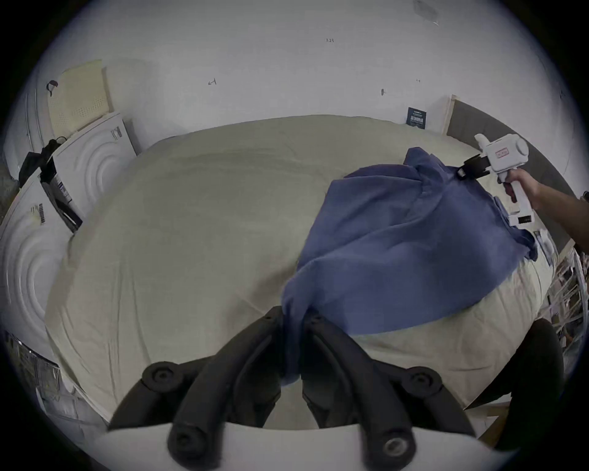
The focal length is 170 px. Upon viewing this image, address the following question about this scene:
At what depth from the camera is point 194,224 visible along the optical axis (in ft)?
0.83

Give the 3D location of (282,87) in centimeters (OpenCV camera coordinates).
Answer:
(-6.5, -79.7, 71.0)

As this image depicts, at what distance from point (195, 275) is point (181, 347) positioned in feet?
0.30

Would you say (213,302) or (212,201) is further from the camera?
(212,201)

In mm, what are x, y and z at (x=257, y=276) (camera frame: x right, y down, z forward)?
(-43, 46, 195)

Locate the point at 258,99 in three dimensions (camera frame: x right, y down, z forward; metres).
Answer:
(-0.197, -0.746, 0.747)

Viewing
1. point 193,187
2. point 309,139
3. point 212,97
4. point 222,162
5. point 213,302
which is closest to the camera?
point 213,302

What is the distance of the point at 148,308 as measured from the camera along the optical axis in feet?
0.53

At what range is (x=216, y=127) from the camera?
81.5cm

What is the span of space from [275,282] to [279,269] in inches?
0.65

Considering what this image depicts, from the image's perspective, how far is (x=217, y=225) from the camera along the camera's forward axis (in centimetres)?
24.8

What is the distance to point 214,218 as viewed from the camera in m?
0.26

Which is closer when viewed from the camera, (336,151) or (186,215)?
(186,215)

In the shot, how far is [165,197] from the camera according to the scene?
1.020 ft

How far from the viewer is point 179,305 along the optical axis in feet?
0.56

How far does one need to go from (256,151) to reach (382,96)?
0.95 meters

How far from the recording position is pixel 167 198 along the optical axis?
0.31 meters

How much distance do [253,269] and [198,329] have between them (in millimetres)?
96

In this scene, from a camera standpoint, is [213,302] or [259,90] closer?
[213,302]

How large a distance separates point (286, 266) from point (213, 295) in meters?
0.09

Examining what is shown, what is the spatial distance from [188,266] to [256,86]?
3.189ft

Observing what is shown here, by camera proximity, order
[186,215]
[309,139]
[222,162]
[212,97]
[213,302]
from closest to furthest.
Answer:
[213,302] < [186,215] < [222,162] < [309,139] < [212,97]

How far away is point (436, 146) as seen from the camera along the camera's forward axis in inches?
21.45
